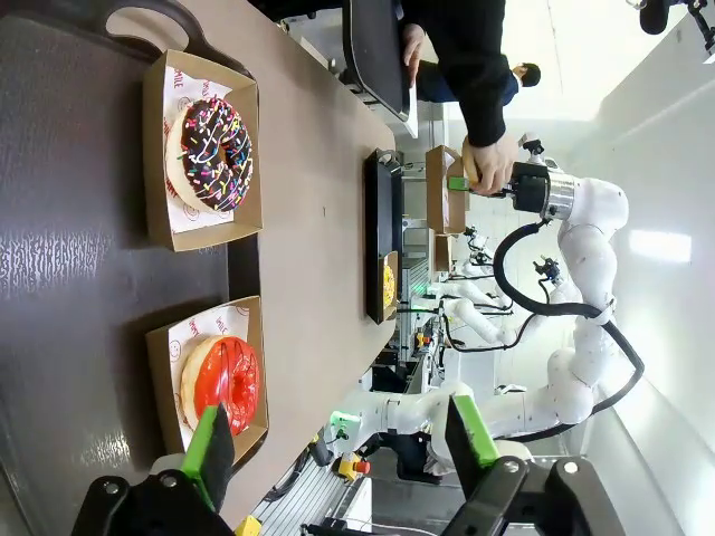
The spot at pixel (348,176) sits 76.7 cm from the camera.
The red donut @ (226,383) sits 31.8 cm from the camera.
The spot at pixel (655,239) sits 227.5 cm from the camera.
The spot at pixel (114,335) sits 24.8 cm from the camera.
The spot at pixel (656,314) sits 223.5 cm from the camera.
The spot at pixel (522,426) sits 88.4 cm from the camera.
